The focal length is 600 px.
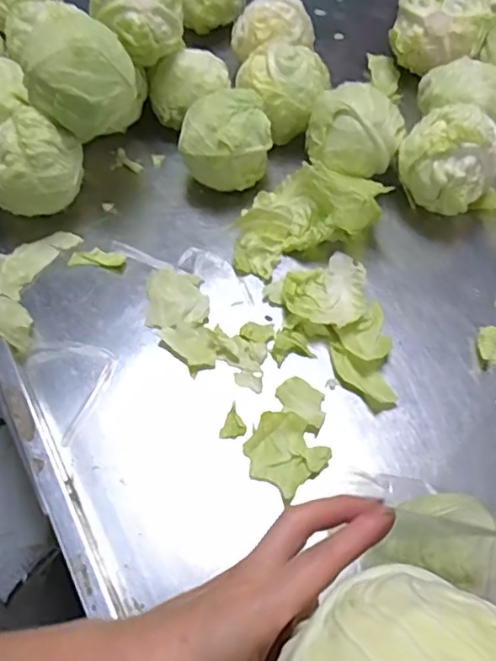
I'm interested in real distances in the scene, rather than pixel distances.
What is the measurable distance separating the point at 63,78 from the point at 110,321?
0.864 ft

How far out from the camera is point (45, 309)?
0.68 m

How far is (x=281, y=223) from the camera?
70.1cm

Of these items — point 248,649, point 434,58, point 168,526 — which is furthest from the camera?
point 434,58

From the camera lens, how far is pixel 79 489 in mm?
563

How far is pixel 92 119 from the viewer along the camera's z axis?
2.156ft

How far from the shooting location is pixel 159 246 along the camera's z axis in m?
0.73

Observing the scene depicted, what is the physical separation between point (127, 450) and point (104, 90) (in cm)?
38.6

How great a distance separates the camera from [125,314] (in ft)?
2.20

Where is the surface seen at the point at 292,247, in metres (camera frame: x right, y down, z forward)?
(0.053, -0.098, 0.705)

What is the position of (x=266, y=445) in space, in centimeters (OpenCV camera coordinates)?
(1.8, 11.2, 58.4)

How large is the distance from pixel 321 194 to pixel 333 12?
445 millimetres

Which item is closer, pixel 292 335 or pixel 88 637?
pixel 88 637

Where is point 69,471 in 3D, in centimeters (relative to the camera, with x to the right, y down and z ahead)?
(-17.0, 13.4, 57.0)

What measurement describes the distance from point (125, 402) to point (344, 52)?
644 millimetres

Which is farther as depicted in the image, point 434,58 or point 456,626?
point 434,58

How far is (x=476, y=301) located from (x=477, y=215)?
13.6 centimetres

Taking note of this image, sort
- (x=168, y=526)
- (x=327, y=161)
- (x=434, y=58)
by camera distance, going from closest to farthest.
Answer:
(x=168, y=526)
(x=327, y=161)
(x=434, y=58)

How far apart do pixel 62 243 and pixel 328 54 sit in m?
0.51

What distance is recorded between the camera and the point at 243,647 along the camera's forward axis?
0.853ft

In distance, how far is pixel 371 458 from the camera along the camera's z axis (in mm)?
584

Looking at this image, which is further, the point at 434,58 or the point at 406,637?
the point at 434,58

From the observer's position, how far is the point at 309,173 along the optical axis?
69.7cm
